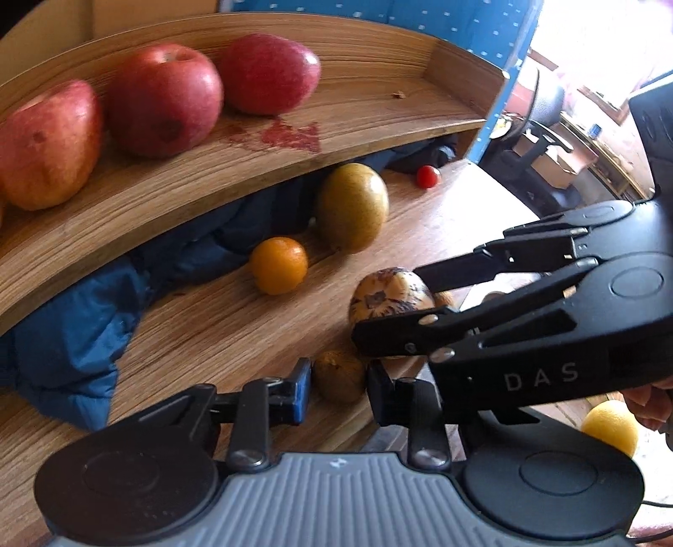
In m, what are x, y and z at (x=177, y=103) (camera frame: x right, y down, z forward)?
(-0.076, -0.088, 0.113)

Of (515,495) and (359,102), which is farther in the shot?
(359,102)

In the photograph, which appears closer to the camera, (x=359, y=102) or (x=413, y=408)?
(x=413, y=408)

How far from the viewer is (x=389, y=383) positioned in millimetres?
115

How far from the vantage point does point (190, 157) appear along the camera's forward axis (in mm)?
144

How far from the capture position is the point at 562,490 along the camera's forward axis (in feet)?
0.128

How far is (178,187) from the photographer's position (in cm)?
13.2

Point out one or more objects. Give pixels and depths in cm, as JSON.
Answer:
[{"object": "small brown kiwi-like fruit", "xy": [339, 375], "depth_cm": 14.3}]

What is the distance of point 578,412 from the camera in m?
0.191

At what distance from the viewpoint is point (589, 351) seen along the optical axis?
5.3 cm

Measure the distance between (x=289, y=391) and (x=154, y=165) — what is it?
132 millimetres

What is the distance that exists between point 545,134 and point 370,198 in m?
1.374

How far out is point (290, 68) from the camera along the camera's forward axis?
0.150 m

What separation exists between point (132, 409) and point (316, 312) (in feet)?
0.404

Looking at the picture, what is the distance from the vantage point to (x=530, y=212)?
0.339 m

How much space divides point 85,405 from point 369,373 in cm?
14.8

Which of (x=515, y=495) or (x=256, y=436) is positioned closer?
(x=515, y=495)

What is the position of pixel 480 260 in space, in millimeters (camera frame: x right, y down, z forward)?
(78, -17, 158)
